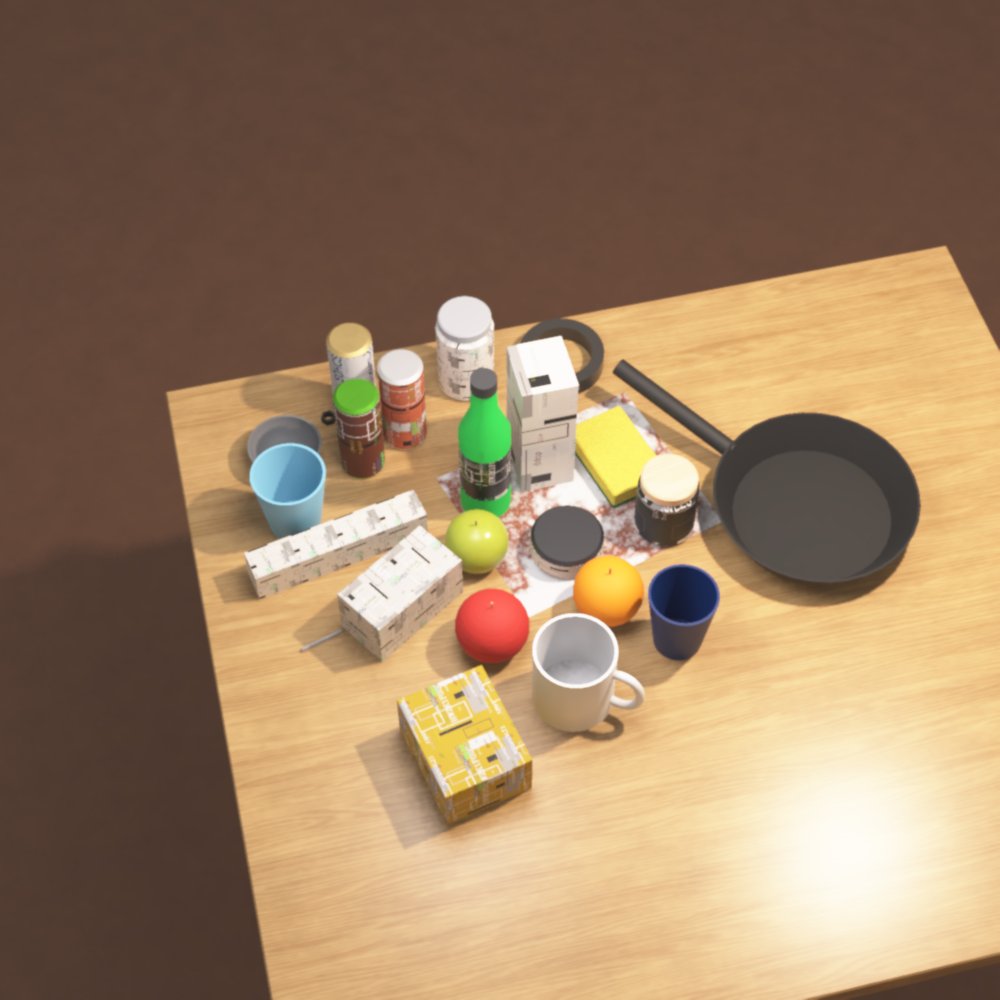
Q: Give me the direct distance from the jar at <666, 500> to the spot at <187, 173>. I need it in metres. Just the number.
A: 1.9
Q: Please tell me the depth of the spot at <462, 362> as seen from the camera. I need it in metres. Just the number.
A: 2.2
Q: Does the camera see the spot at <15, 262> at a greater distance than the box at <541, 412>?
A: Yes
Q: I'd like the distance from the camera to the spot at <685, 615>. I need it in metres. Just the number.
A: 2.1
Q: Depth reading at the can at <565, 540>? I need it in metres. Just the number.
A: 2.1
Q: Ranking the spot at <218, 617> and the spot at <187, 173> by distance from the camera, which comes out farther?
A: spot at <187, 173>
